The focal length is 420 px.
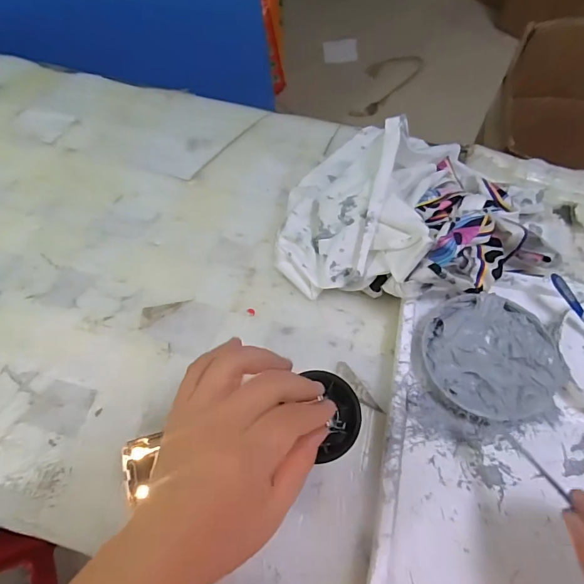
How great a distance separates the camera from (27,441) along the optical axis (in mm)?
318

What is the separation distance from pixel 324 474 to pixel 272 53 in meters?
1.482

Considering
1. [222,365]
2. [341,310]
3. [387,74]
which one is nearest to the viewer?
[222,365]

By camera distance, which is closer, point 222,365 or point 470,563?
point 222,365

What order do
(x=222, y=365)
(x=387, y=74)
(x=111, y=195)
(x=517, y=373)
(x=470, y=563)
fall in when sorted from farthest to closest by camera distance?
1. (x=387, y=74)
2. (x=111, y=195)
3. (x=517, y=373)
4. (x=470, y=563)
5. (x=222, y=365)

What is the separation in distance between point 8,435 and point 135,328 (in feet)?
0.398

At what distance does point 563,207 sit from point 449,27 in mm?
1559

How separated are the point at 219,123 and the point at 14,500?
0.390 m

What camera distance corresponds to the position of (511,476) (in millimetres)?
293

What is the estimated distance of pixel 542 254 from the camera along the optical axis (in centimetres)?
35.6

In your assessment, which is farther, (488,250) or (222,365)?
(488,250)

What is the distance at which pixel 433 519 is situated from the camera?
11.02 inches

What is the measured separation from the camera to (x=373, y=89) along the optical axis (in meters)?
1.547

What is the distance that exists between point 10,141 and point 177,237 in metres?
0.235

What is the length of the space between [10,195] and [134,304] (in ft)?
0.604

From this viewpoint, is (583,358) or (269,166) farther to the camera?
(269,166)

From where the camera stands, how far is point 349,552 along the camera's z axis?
288mm

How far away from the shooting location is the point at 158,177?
0.428 m

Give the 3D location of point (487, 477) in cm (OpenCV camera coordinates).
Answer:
(13.8, 13.0, 29.3)

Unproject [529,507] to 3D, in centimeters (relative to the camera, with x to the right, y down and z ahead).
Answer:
(16.2, 14.7, 28.3)

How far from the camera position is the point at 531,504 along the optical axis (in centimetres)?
28.4

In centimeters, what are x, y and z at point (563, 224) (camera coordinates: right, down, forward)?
(26.2, -6.6, 40.2)

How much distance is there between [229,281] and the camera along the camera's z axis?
14.88 inches
